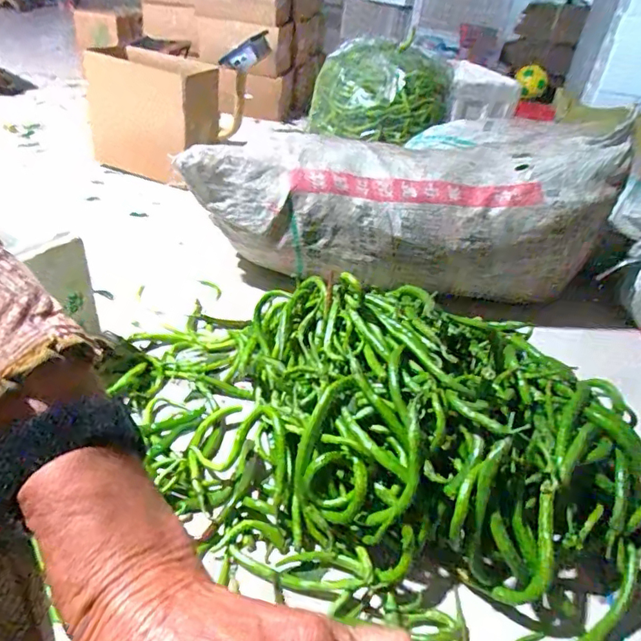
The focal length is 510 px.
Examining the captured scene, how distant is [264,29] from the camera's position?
6.558 feet

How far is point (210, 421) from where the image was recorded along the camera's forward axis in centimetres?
82.5

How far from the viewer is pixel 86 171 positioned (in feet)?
5.349

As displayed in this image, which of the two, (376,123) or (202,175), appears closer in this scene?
(202,175)

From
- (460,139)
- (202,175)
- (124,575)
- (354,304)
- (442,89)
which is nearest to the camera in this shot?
(124,575)

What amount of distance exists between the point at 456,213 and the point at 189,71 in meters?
0.897

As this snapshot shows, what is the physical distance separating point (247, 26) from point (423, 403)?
6.417 feet

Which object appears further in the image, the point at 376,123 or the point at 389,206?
the point at 376,123

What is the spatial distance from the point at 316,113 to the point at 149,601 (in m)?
1.830

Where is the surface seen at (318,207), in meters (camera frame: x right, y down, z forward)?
(-0.004, -0.229, 1.030)

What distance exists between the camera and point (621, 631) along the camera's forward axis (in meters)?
0.626

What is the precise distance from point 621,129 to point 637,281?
0.333 meters

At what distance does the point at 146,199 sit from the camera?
1469 millimetres

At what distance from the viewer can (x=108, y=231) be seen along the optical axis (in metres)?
1.448

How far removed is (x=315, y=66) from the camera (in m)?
2.175

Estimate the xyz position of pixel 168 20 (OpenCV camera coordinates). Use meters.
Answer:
(-0.690, -1.364, 2.309)

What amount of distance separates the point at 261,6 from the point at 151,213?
1.101m

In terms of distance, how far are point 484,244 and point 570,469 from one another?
55.5 centimetres

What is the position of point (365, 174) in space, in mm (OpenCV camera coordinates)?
(94, -306, 1060)

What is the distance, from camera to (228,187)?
1.026 m

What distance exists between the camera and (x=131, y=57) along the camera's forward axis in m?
1.532

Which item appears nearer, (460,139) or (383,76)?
(460,139)

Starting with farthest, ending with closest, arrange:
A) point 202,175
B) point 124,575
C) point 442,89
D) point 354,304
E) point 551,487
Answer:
point 442,89, point 202,175, point 354,304, point 551,487, point 124,575
